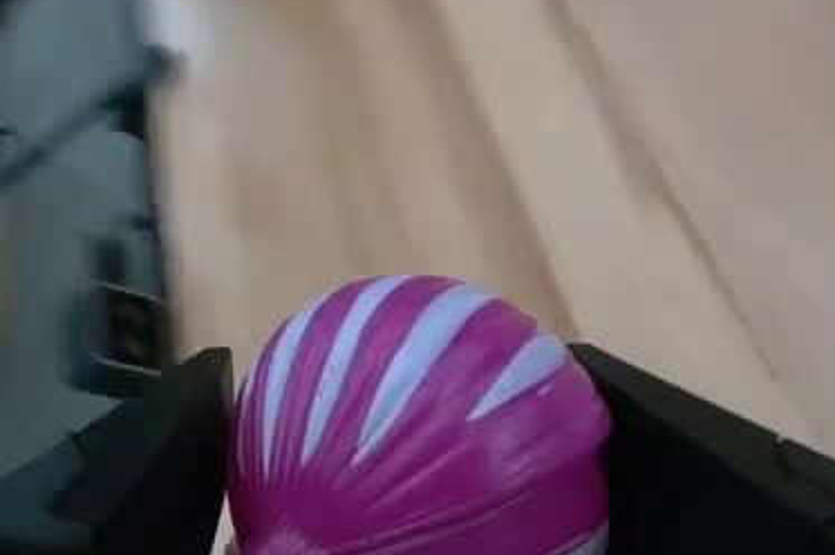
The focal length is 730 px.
The purple striped toy seen at (424, 419) closer than 6.1 cm to the fingertips? True or false? true
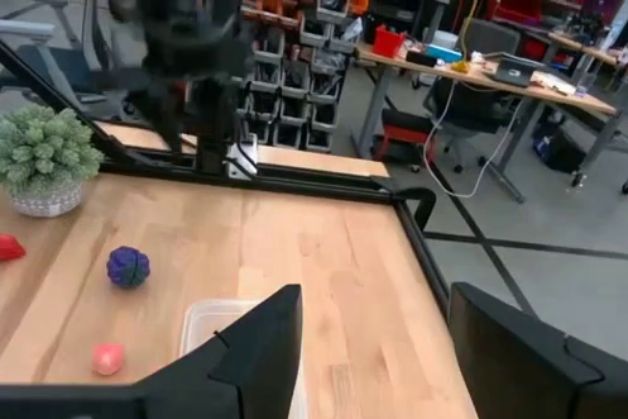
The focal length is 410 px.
The pink fruit seen at (108, 353) closer than 100 cm to the fingertips? True or false? true
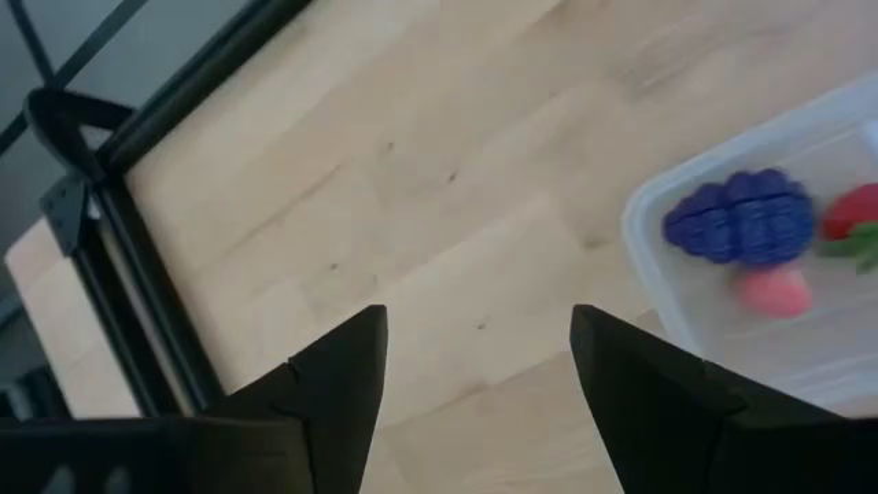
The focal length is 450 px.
The pink fruit seen at (773, 288) closer than 10 cm to the fingertips? True or false? false
